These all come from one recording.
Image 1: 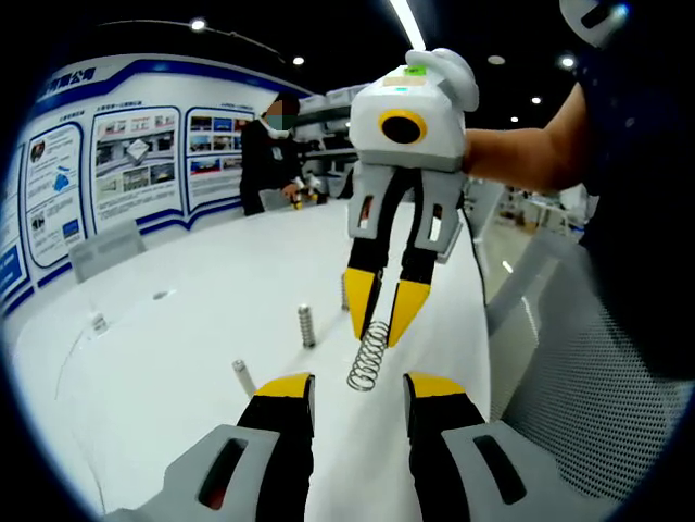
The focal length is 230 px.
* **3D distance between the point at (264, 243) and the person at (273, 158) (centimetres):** 90
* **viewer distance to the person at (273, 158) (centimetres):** 131
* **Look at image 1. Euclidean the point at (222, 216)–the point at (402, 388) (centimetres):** 258
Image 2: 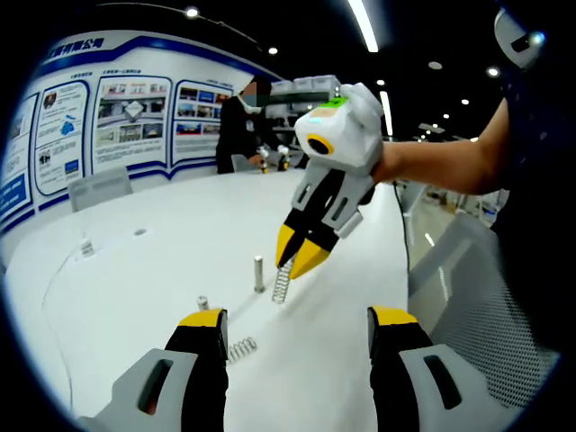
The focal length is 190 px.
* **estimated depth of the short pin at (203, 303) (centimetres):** 16
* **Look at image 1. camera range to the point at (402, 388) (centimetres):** 21
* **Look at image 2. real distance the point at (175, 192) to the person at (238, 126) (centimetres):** 81
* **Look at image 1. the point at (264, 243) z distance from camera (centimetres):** 70
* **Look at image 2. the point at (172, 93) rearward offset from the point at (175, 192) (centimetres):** 73
